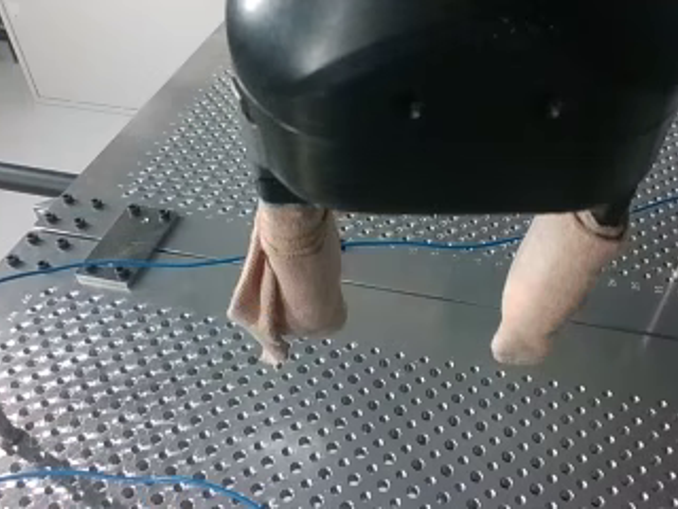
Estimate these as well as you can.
How far into the scene is point (200,234), counting from the camera? A rough figure will do. -> 61cm
Tell which is farther away: the worktop near (412,423) or the dark plate near (130,244). -> the dark plate
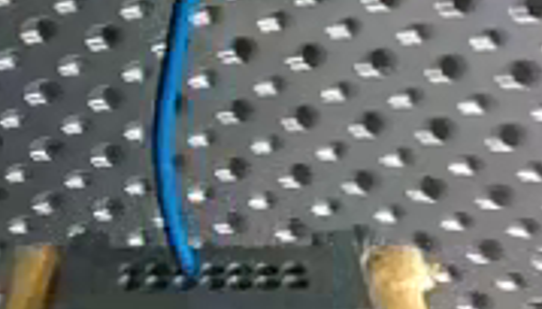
How far into the scene is point (264,228), counting from the camera? A rough figure will do. -> 29cm
